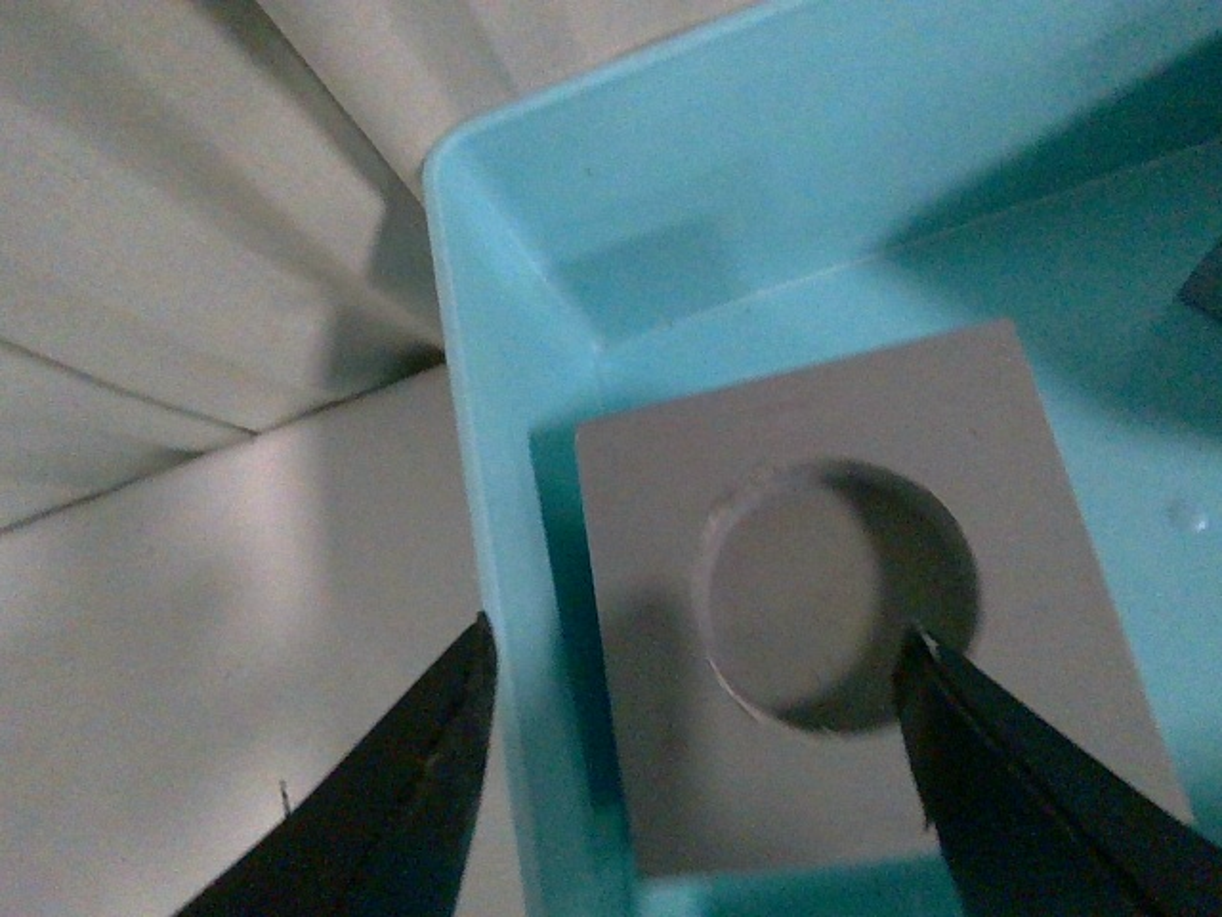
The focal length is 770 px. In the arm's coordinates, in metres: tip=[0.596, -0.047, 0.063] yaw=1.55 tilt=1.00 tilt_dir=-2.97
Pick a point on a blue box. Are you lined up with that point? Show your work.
Blue box: at (795, 186)
Spot straight below the gripper: (718, 683)
Offset right in the picture: about 0.024 m
Offset up in the picture: about 0.142 m
Picture right, in the arm's axes = (cos(yaw), sin(yaw)) = (cos(1.55), sin(1.55)) = (0.021, 1.000)
Picture up, in the arm's axes = (-sin(yaw), cos(yaw)) = (-1.000, 0.021)
Move = offset right * picture right + offset up * picture up = 0.024 * (0.021, 1.000) + 0.142 * (-1.000, 0.021) = (-0.141, 0.027) m
New position = tip + move = (0.596, -0.047) + (-0.141, 0.027) = (0.455, -0.020) m
Length of the move = sqrt((-0.141)^2 + 0.027^2) = 0.144 m
Lined up (within 0.02 m)? 0.144 >= 0.02, so no
